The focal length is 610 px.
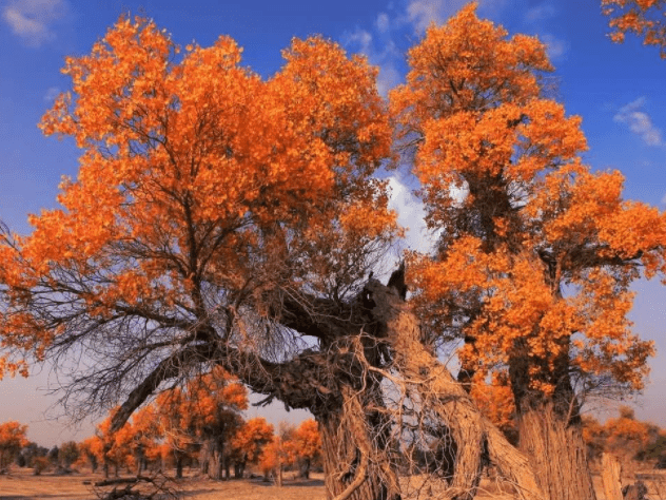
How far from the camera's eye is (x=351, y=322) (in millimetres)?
12638

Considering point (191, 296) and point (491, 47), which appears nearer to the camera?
point (191, 296)

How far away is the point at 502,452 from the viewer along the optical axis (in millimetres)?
10605

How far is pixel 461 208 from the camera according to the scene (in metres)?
16.5

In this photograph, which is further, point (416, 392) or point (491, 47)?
point (491, 47)

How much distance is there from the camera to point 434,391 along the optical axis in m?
10.5

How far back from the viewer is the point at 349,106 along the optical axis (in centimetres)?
1350

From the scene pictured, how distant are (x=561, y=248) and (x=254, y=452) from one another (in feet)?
174

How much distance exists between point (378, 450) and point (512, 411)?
1657 centimetres

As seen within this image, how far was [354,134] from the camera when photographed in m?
13.9

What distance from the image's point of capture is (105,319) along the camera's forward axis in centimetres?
1042

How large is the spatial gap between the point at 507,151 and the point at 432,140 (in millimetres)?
1821

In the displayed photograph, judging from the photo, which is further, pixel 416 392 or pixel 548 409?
pixel 548 409

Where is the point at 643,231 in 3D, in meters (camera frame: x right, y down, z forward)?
(6.99, -0.42, 13.94)

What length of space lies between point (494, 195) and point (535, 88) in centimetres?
338

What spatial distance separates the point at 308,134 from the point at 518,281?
5822 mm

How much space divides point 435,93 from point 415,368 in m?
8.97

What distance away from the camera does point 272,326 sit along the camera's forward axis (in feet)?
37.5

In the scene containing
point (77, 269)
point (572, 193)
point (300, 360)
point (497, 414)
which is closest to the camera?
point (77, 269)

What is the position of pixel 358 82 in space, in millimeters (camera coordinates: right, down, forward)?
(610, -3963, 14519)

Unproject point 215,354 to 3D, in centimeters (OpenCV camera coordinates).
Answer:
(-216, 193, 1119)

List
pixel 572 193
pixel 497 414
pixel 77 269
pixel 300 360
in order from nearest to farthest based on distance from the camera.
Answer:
pixel 77 269, pixel 300 360, pixel 572 193, pixel 497 414

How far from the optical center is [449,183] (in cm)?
1569
